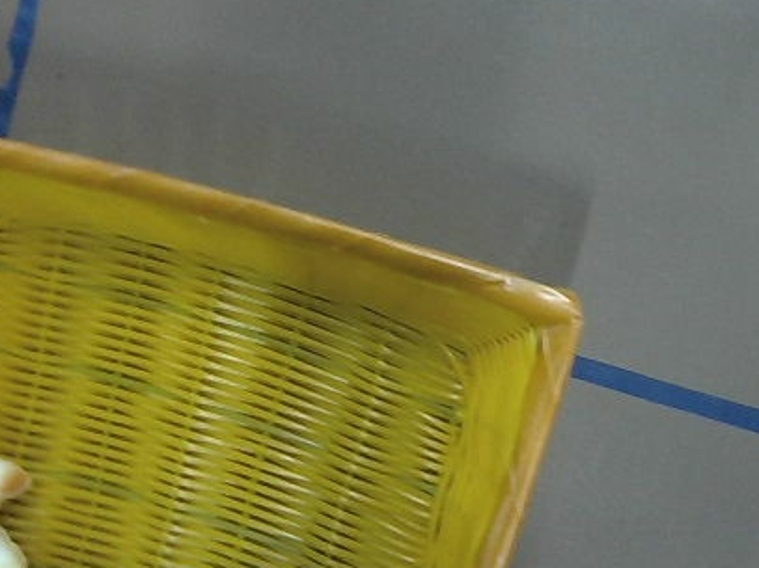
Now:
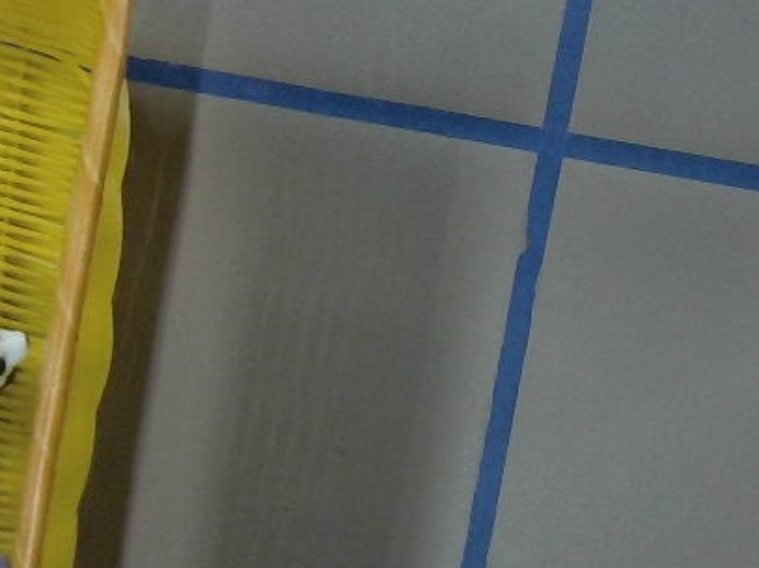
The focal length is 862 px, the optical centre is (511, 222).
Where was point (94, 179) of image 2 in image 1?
[518, 514]
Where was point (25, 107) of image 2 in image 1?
[384, 370]
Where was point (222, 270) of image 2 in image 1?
[546, 536]
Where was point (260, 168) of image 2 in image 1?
[594, 446]
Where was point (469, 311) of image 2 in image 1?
out of view
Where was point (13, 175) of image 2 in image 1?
[365, 433]
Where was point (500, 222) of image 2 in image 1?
out of view
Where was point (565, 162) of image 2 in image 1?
out of view
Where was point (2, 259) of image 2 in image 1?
[342, 508]
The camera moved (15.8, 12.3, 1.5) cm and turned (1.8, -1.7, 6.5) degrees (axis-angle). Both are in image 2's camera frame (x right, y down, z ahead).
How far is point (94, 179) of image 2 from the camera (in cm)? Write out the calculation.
Match in image 1: (518, 514)
Lens distortion: small
With the camera's turn undone = (518, 514) rotated by (-1.8, 1.7, -6.5) degrees = (579, 541)
Shift in x = 579 - 94 = 485 px
Pixels from centre = 579 - 511 = 68 px
Depth = (focal length * move right - pixels from centre * move ahead) / shift = (862 * 15.8 - 68 * 1.5) / 485 = (13619.6 - 102) / 485 = 13517.6 / 485 = 27.9 cm
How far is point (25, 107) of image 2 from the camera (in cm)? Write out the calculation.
Match in image 1: (384, 370)
Lens distortion: small
With the camera's turn undone = (384, 370) rotated by (-1.8, 1.7, -6.5) degrees = (428, 409)
Shift in x = 428 - 25 = 403 px
Pixels from centre = 428 - 511 = -83 px
Depth = (focal length * move right - pixels from centre * move ahead) / shift = (862 * 15.8 - (-83) * 1.5) / 403 = (13619.6 - (-124.5)) / 403 = 13744.1 / 403 = 34.1 cm
